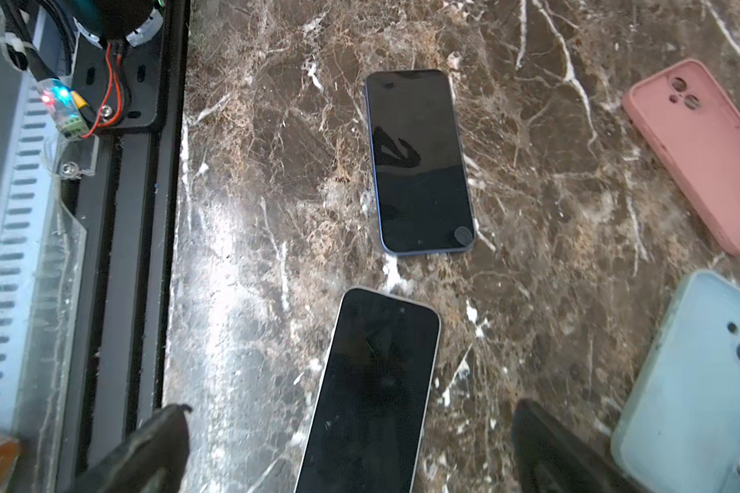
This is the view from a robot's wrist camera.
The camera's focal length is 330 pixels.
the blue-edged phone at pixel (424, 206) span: 14.9 cm.
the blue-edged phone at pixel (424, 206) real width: 7.1 cm.
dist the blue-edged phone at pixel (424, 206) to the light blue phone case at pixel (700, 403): 22.8 cm.
